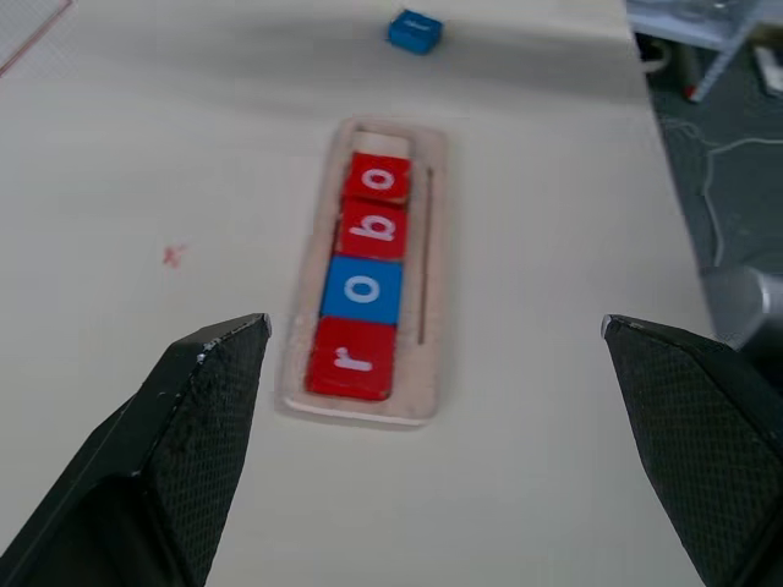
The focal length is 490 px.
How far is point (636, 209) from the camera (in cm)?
26.2
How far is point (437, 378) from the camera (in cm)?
19.3
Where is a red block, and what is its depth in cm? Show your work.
Location: (351, 357)
Opposite edges: (311, 353), (392, 364)
Span in pixels = √((392 - 311)² + (364 - 353)²) = 82 px
Real span ≈ 3.1 cm
Distance = focal length × real span / span in pixels = 490 × 3.1 / 82 = 18.5 cm
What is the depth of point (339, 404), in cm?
18.0
